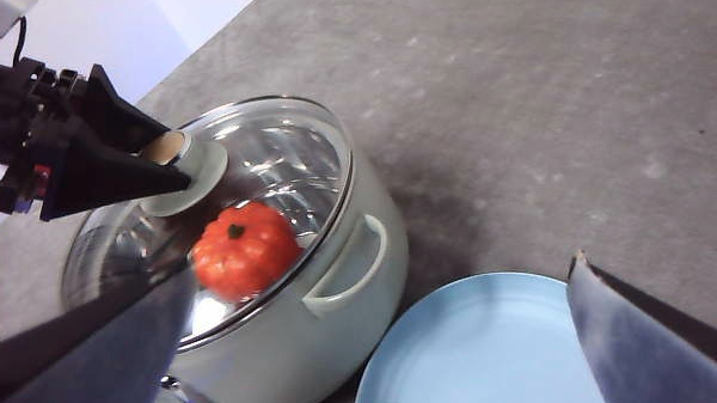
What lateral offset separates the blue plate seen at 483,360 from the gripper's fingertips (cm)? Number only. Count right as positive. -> 7.4
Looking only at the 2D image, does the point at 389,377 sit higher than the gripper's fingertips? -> no
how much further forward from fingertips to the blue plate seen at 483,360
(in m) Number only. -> 0.198
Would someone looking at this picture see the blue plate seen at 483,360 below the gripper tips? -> yes
